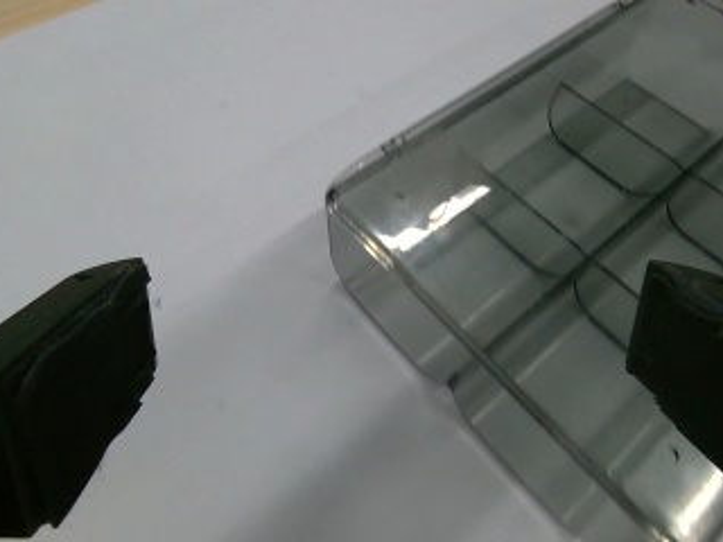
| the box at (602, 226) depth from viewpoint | 19.8 cm |
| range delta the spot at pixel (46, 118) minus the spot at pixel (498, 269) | 3.3 cm |
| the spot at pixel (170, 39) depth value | 24.8 cm |
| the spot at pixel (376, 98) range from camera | 23.1 cm |
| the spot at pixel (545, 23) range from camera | 26.3 cm |
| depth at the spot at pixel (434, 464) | 15.4 cm |
